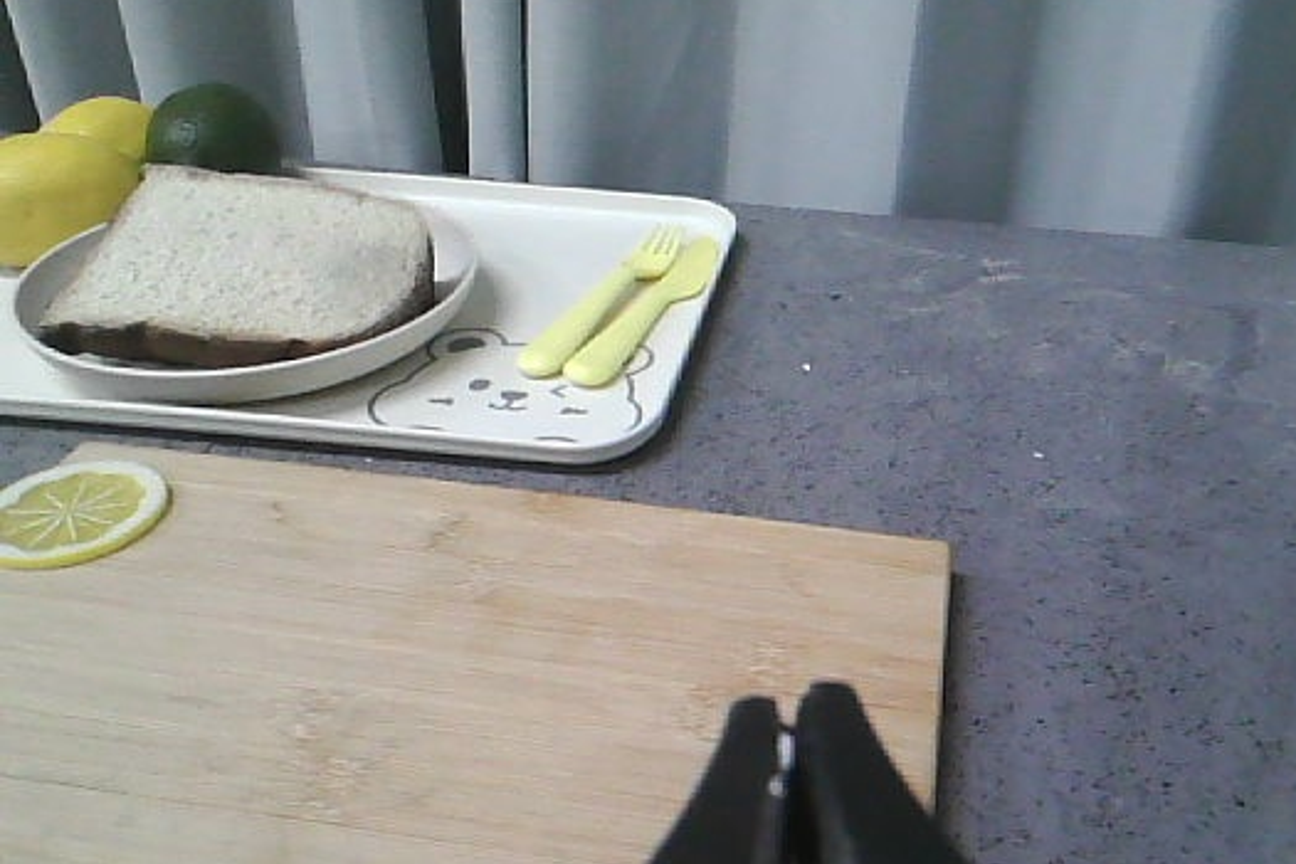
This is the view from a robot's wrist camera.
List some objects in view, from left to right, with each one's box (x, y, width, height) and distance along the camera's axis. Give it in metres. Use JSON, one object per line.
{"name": "lemon slice", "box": [0, 462, 170, 106], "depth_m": 0.415}
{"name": "white tray", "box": [0, 168, 736, 296], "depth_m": 0.650}
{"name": "yellow lemon", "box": [0, 131, 141, 136], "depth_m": 0.587}
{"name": "white plate", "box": [7, 210, 472, 195], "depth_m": 0.622}
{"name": "bread slice", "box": [39, 165, 395, 203], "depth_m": 0.515}
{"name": "yellow lemon", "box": [42, 96, 111, 64], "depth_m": 0.643}
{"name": "yellow spoon", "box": [563, 237, 155, 151], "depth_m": 0.546}

